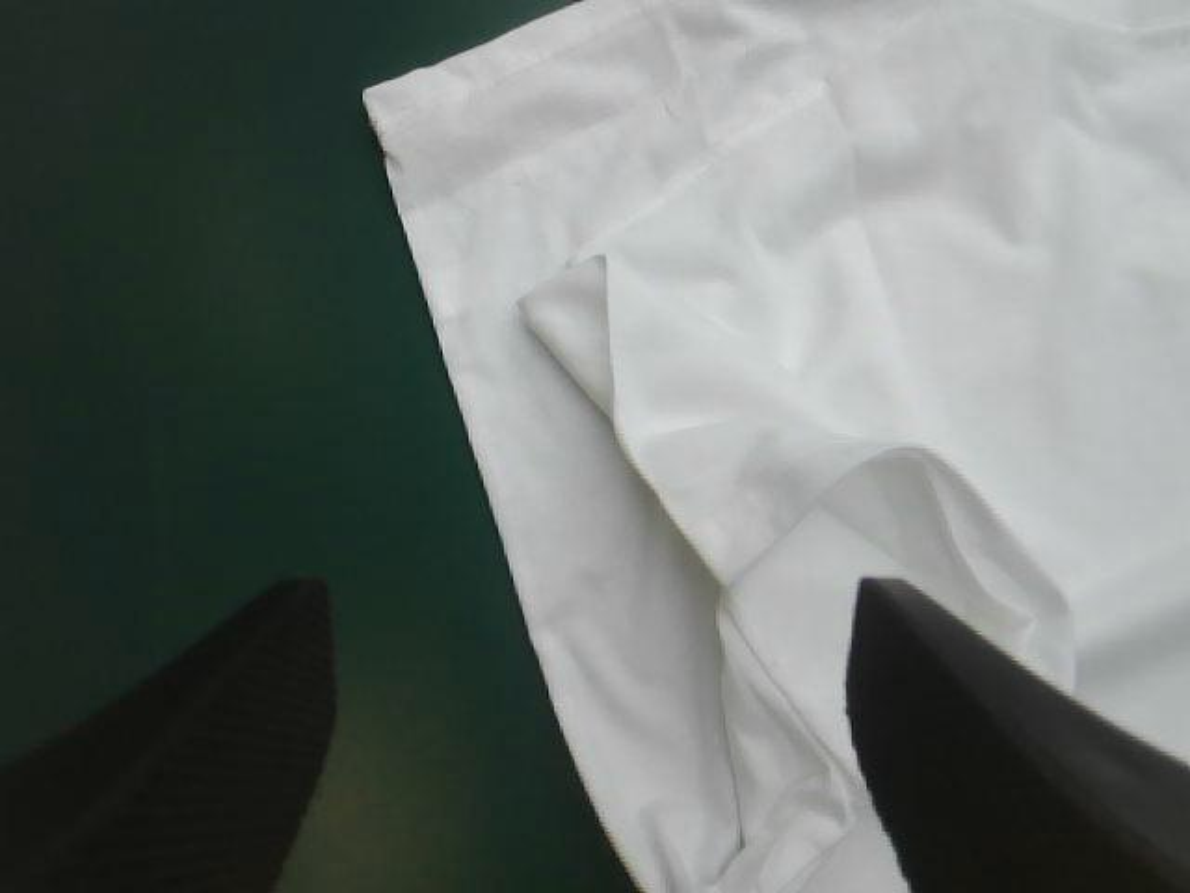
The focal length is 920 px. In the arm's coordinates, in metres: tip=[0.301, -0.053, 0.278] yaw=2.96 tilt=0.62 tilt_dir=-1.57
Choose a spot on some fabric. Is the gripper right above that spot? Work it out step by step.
Fabric: pixel (807, 283)
Where the gripper would land: (671, 634)
Error right in the picture ≈ 0.055 m
Error up in the picture ≈ 0.122 m
Picture right, in the arm's axes = (cos(yaw), sin(yaw)) = (cos(2.96), sin(2.96)) = (-0.984, 0.181)
Picture up, in the arm's axes = (-sin(yaw), cos(yaw)) = (-0.181, -0.984)
Move = error right · picture right + error up · picture up = 0.055 · (-0.984, 0.181) + 0.122 · (-0.181, -0.984) = (-0.076, -0.110) m
Target = tip + move = (0.301, -0.053) + (-0.076, -0.110) = (0.225, -0.163) m
Length of the move = √((-0.076)² + (-0.110)²) = 0.134 m
Lined up (within 0.02 m)? 0.134 ≥ 0.02, so no
